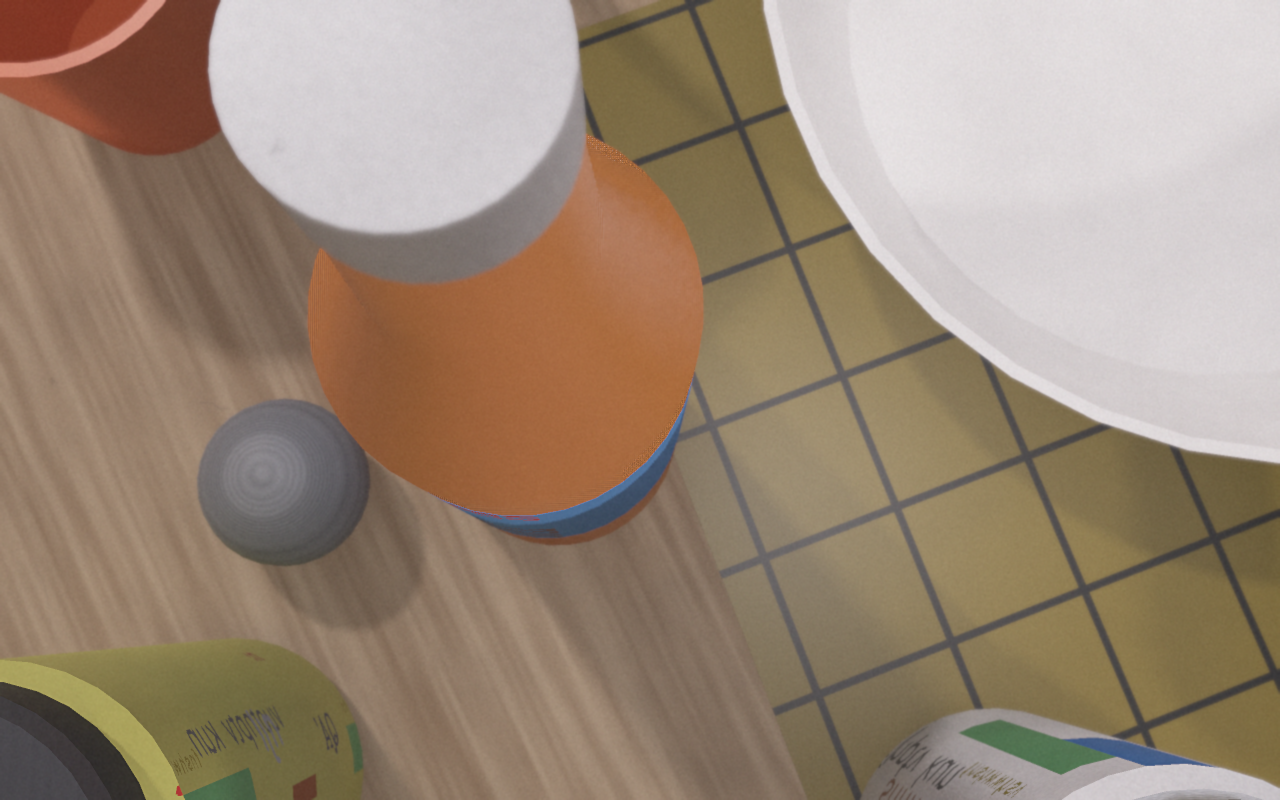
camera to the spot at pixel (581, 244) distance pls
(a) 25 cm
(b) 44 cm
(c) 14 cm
(c)
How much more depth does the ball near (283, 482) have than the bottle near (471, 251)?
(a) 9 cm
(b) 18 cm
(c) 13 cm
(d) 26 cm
(b)
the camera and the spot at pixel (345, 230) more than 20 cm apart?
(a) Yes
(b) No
(b)
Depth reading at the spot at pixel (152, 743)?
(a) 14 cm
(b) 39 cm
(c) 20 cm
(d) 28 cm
(c)
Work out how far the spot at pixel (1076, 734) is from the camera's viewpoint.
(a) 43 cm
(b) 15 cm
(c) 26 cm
(c)
